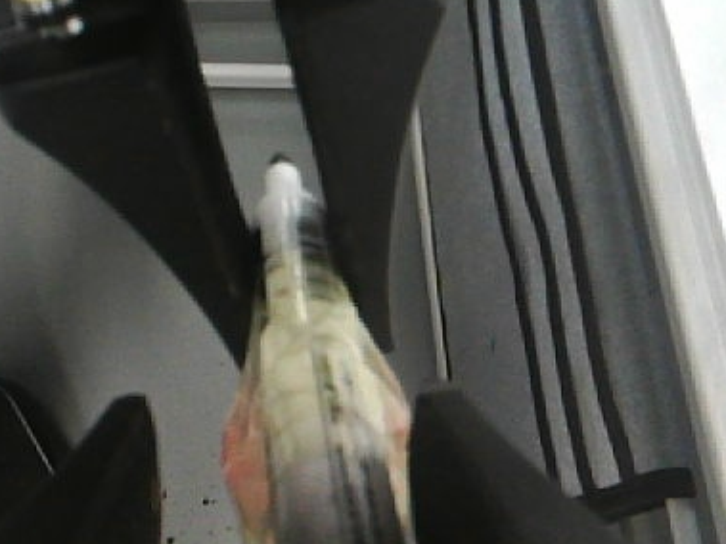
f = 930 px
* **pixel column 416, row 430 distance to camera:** 11.5cm
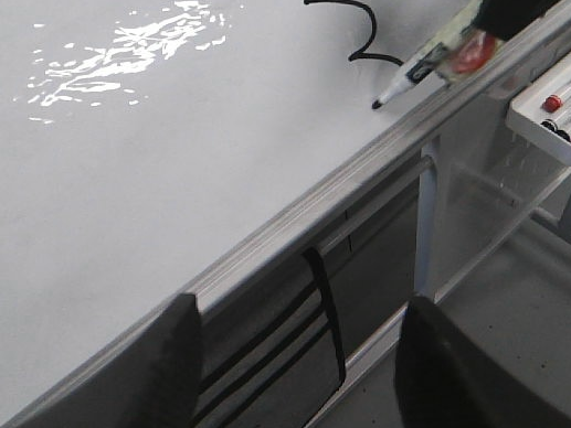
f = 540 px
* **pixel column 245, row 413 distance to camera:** 48.8cm
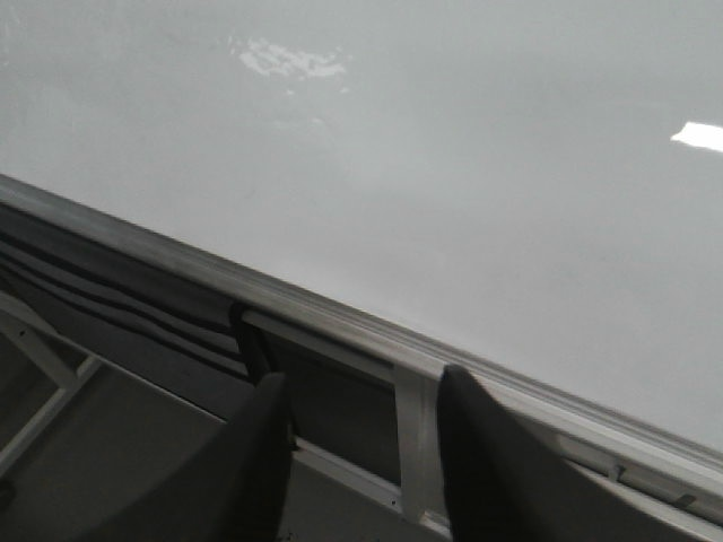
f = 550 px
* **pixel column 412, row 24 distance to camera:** 23.8cm
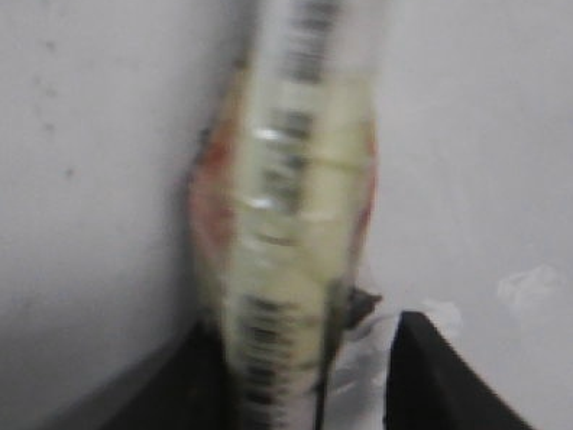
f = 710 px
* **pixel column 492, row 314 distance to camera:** 13.3cm
